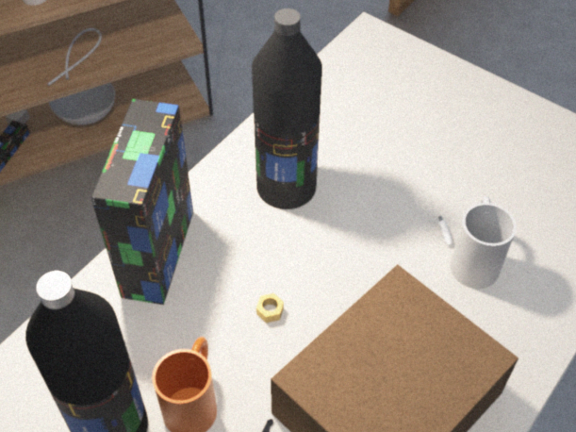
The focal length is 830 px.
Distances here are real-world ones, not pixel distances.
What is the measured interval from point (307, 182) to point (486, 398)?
0.39m

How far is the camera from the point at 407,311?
38.36 inches

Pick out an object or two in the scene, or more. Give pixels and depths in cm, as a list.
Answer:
- plug [445, 231]: 115.0 cm
- box [392, 370]: 92.9 cm
- bottle [85, 362]: 77.7 cm
- nut [270, 301]: 108.3 cm

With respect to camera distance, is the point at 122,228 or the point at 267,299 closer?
the point at 122,228

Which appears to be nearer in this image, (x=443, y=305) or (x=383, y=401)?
(x=383, y=401)

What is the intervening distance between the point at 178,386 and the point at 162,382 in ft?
0.15

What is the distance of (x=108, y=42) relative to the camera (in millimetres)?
2296

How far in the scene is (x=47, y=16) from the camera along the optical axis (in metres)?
1.99

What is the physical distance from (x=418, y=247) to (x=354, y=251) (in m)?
0.09

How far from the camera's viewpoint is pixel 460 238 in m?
1.06

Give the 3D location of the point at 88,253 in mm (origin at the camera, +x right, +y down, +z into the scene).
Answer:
(-526, 98, 2185)

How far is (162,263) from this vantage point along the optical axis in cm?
104.8

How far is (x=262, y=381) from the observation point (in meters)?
1.02

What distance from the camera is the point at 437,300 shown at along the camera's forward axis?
3.228ft

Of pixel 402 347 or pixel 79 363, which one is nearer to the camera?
pixel 79 363

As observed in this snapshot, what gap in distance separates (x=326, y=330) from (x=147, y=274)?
240 millimetres

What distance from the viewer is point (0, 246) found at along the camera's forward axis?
219.7 centimetres

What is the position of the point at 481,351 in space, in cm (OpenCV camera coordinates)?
(22.0, 15.4, 94.3)
